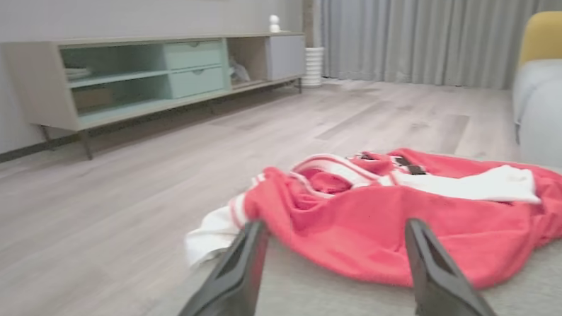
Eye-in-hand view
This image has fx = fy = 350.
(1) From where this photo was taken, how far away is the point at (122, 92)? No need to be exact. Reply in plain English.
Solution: From the viewpoint of this photo, the point at (122, 92) is 2.2m away.
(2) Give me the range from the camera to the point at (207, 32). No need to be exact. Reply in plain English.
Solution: Measured from the camera, the point at (207, 32) is 2.7m away.
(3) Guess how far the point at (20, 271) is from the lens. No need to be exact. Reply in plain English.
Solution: Relative to the camera, the point at (20, 271) sits at a depth of 1.0m.
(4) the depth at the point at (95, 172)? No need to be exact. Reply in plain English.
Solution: The estimated depth of the point at (95, 172) from the camera is 1.6m.
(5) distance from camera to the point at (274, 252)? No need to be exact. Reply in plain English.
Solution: Along the camera's viewing axis, the point at (274, 252) is 0.3m out.
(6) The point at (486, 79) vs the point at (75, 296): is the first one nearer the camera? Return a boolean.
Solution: False
